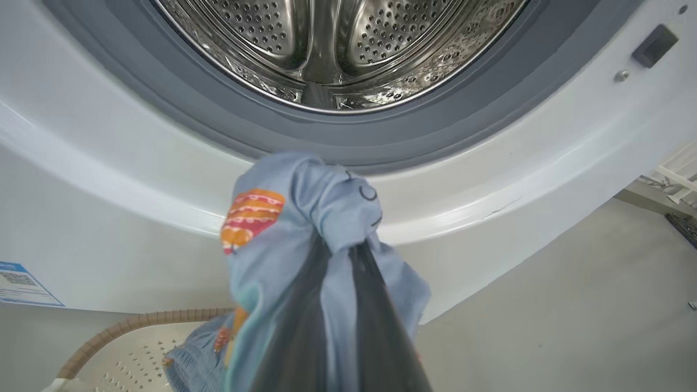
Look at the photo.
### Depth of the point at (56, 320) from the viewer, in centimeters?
30.0 centimeters

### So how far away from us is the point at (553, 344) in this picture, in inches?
21.7 inches

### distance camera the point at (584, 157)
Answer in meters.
0.210 meters

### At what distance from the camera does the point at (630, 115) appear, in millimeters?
187 millimeters

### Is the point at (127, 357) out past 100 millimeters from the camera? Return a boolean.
true

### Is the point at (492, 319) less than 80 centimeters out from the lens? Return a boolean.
true

